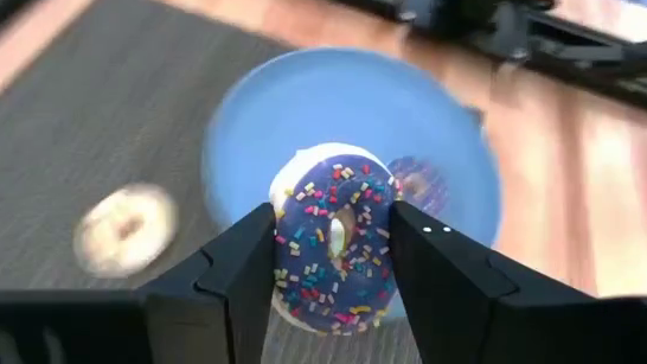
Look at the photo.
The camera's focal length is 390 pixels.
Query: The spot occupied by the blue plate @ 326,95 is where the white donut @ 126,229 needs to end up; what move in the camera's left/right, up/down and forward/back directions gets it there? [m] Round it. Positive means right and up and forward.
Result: (+0.12, +0.09, +0.08)
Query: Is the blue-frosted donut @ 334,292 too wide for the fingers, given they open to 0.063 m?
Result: No.
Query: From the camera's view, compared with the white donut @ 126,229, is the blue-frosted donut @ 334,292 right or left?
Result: right
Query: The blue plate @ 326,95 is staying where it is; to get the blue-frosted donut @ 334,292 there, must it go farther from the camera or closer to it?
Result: farther
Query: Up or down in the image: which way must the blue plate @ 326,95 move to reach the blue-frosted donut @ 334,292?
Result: down
